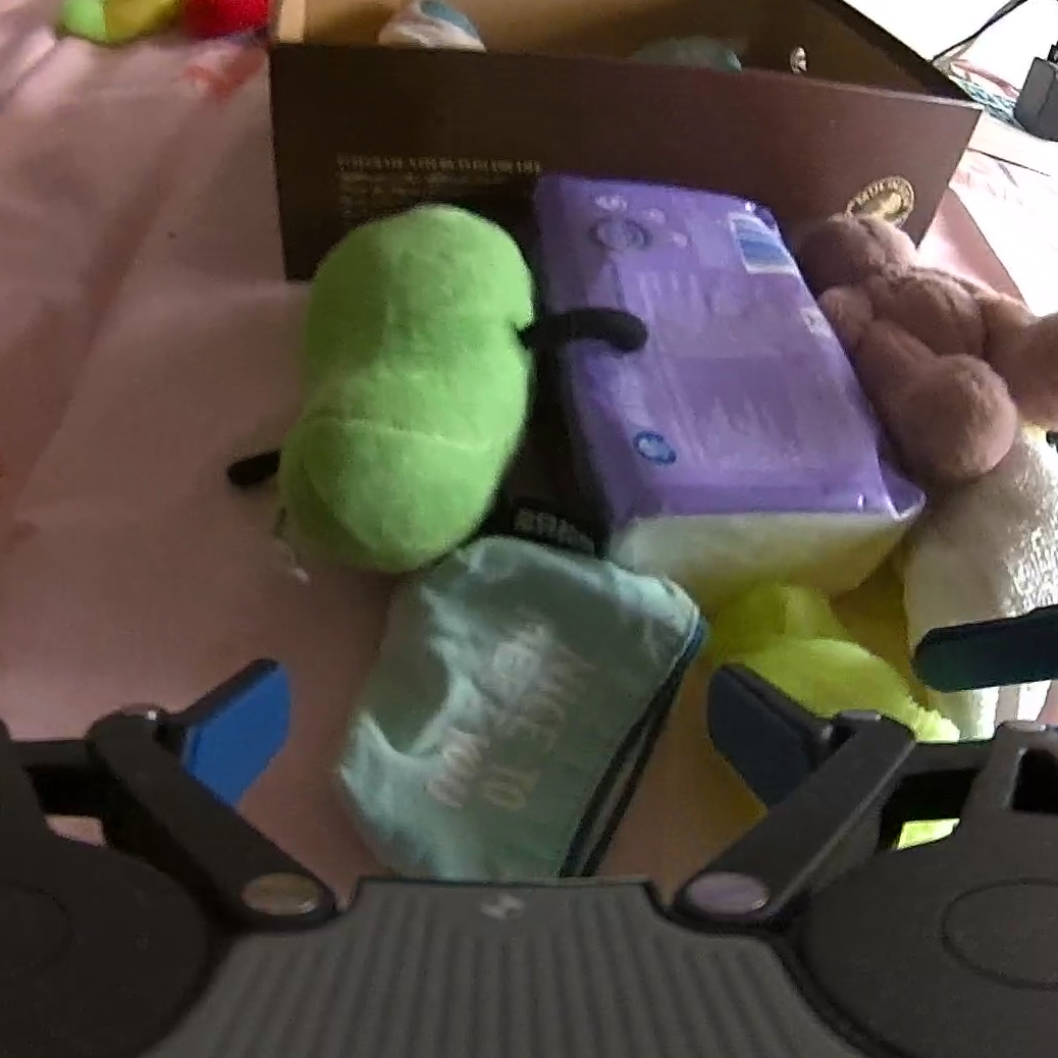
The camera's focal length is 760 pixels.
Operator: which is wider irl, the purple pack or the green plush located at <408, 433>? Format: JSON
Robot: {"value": "purple pack"}
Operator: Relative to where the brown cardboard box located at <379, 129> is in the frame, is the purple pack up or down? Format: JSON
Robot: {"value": "down"}
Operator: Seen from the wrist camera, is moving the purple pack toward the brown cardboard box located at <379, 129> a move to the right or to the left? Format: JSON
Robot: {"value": "left"}
